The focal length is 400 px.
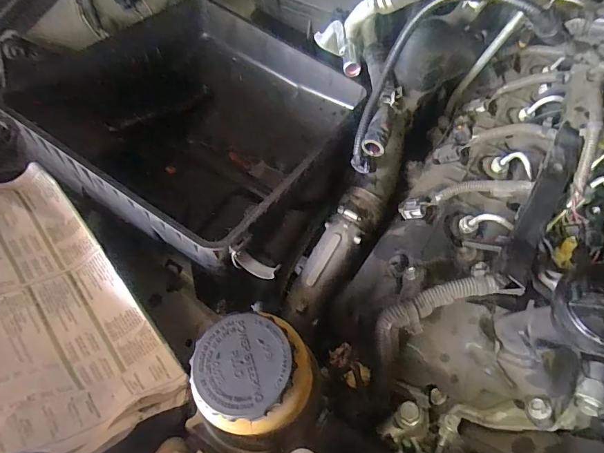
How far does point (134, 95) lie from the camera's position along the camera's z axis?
1.922 feet

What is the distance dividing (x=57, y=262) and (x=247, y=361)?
276 mm

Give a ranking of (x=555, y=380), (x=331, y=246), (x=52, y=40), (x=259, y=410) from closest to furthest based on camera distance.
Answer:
1. (x=259, y=410)
2. (x=555, y=380)
3. (x=331, y=246)
4. (x=52, y=40)

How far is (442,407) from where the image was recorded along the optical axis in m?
0.346

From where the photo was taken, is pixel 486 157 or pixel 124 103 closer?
pixel 486 157

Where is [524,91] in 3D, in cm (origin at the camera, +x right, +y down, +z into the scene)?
(30.0, -18.1, 53.3)

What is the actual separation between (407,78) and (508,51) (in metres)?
0.182

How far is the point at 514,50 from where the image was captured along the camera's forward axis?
1.708 feet

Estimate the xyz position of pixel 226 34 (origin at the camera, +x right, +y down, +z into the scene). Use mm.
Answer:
(-110, -283, 602)

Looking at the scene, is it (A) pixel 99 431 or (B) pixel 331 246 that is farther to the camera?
(B) pixel 331 246

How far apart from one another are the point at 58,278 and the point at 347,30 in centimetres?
40.0

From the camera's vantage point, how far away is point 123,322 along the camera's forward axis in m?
0.385

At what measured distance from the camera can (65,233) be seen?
44.1 cm

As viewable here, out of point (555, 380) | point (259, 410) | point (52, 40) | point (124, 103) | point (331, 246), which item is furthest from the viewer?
point (124, 103)

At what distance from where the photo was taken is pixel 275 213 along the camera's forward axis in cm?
53.9

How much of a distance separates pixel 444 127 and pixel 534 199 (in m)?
0.213

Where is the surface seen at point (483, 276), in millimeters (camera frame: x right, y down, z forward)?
(146, 41, 316)

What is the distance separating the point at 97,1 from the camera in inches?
21.43

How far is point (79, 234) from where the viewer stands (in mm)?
438

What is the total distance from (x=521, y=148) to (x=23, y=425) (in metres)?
0.552

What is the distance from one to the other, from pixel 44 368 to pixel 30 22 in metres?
0.408

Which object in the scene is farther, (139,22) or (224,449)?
(139,22)

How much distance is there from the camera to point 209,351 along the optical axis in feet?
0.835
